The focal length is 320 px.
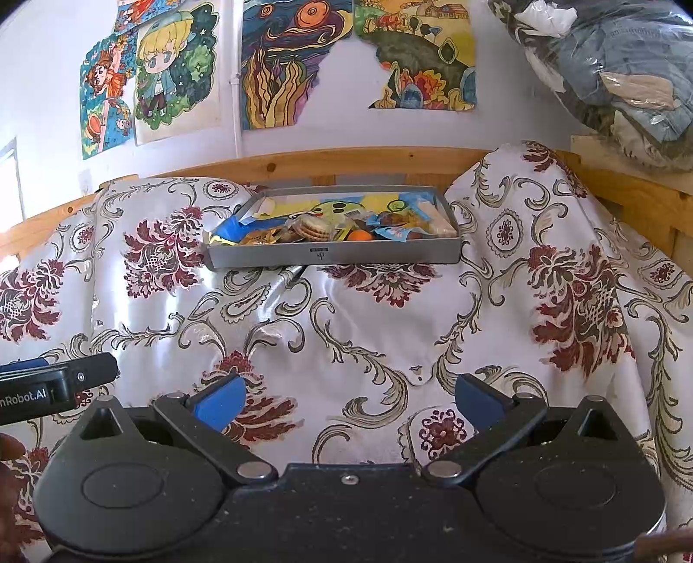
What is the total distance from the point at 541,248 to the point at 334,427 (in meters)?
0.292

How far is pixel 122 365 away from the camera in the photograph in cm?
29.7

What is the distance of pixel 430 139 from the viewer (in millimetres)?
637

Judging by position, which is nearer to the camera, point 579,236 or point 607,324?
point 607,324

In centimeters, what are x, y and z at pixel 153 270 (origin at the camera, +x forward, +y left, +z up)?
(42.1, 29.5, 4.2)

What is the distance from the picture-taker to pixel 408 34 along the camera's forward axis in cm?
52.5

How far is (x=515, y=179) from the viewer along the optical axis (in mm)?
413

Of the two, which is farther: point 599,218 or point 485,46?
point 485,46

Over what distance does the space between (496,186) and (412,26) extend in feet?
1.415

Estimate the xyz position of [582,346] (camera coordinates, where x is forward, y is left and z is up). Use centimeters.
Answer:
(23.5, -20.8, -4.3)

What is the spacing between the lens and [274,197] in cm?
63.5

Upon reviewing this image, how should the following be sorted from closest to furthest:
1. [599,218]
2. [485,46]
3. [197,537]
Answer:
[197,537]
[599,218]
[485,46]

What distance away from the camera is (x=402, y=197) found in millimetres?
598

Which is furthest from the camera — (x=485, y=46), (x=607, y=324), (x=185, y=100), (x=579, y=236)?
(x=185, y=100)

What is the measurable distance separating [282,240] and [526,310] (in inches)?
13.46

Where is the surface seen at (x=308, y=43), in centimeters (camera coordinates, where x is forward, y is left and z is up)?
(54.9, 9.2, 56.1)

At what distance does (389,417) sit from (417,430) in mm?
35

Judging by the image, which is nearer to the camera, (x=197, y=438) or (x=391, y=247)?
(x=197, y=438)

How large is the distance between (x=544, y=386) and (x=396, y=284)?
20.4 cm

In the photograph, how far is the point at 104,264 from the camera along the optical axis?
0.364 metres

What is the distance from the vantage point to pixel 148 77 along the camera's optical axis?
1.870 feet

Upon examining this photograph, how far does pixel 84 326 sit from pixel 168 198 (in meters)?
0.275

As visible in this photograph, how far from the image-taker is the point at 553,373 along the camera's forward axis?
23.4cm
